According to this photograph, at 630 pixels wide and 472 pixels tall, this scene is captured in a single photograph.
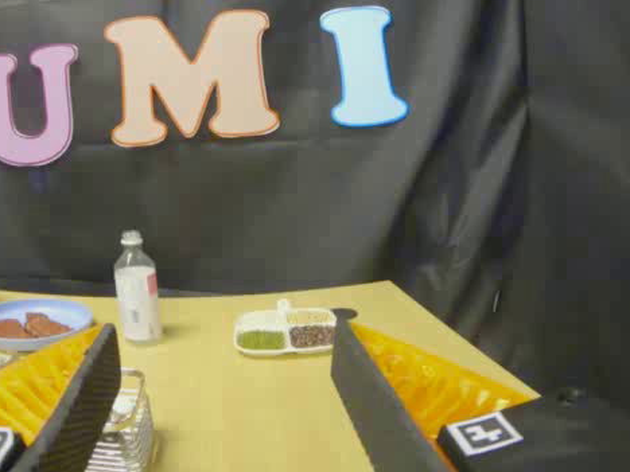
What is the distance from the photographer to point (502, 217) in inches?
39.03

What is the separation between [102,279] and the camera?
947 mm

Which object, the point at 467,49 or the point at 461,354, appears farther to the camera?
the point at 467,49

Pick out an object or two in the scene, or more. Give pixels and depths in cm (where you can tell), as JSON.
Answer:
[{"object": "white divided tray", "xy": [286, 332], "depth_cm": 62.4}, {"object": "small wire basket", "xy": [123, 437]}, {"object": "blue shallow bowl", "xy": [35, 320], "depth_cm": 61.0}, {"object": "white cap", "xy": [133, 240], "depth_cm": 59.8}]

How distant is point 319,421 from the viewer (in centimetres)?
43.3

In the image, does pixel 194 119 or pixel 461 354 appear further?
pixel 194 119

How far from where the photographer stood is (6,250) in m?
0.887

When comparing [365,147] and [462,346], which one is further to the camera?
[365,147]

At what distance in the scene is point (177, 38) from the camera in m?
0.823

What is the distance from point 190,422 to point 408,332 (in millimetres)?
349

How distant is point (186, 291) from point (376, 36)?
79.1 centimetres

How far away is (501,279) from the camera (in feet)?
3.479

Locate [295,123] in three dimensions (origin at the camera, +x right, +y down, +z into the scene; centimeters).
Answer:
(-3.8, -27.4, 91.0)

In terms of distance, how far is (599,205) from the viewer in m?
0.790

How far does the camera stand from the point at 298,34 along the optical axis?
0.867 m

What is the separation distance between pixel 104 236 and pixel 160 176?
209 millimetres

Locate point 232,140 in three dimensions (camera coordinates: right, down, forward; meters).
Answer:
(-0.174, -0.231, 0.899)

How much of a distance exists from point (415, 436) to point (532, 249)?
101.8cm
